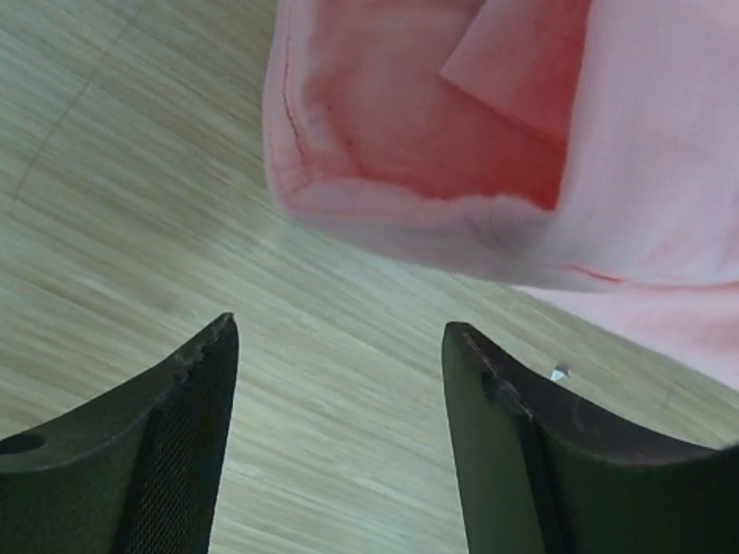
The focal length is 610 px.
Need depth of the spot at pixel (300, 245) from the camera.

From where the picture was taken, the spot at pixel (300, 245) is about 16.8 centimetres away.

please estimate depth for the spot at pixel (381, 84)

The camera sees the spot at pixel (381, 84) at a depth of 14.2 centimetres.

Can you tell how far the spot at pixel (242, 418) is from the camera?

Along the camera's viewing axis, the spot at pixel (242, 418) is 20.6 centimetres out.

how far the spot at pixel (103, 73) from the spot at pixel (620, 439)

The segment joining the spot at pixel (103, 73) and the spot at pixel (620, 439) has a length of 13.0 centimetres.

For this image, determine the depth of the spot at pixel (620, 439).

The distance from the camera to the spot at pixel (620, 439) is 7.5 centimetres.

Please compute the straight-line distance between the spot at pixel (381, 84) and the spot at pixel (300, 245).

Going straight from the spot at pixel (381, 84) to the spot at pixel (300, 245) covers 5.0 centimetres.

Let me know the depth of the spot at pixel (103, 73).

Relative to the camera, the spot at pixel (103, 73) sits at a depth of 13.7 centimetres.

